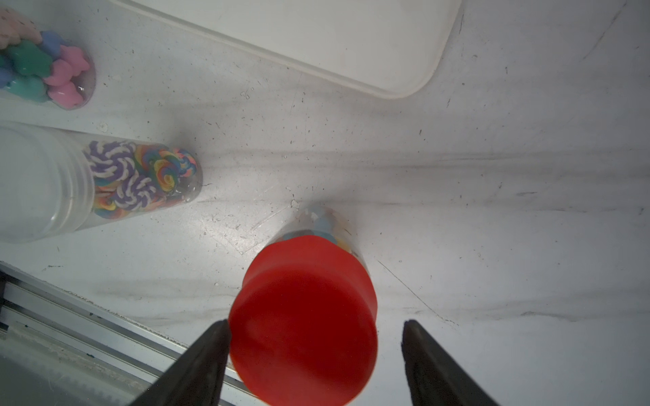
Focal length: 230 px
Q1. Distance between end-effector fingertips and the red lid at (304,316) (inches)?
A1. 0.8 in.

